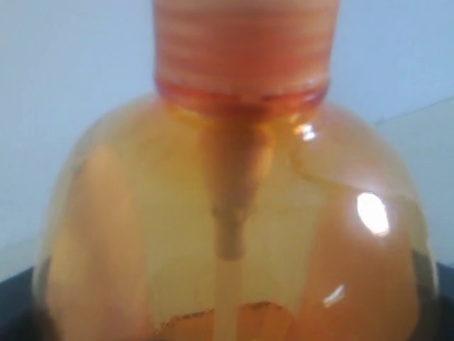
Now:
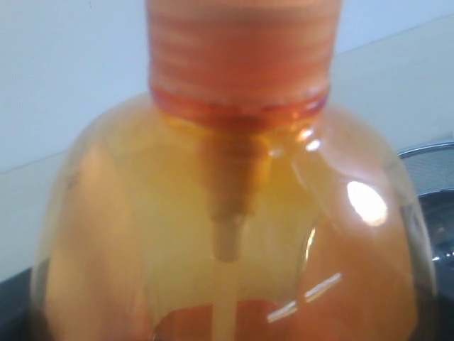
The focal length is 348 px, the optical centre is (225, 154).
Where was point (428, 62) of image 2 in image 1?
out of view
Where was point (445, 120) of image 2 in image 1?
out of view
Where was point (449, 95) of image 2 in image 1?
out of view
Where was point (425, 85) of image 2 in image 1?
out of view
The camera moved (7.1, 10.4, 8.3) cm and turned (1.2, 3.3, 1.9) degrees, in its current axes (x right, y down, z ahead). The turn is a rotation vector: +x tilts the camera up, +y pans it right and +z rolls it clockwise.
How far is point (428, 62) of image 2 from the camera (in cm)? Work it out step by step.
Same point in image 1: out of view, so can't triangulate
Depth by eye ≈ 50.9 cm
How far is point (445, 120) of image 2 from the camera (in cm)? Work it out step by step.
Same point in image 1: out of view, so can't triangulate
Depth by eye ≈ 39.7 cm
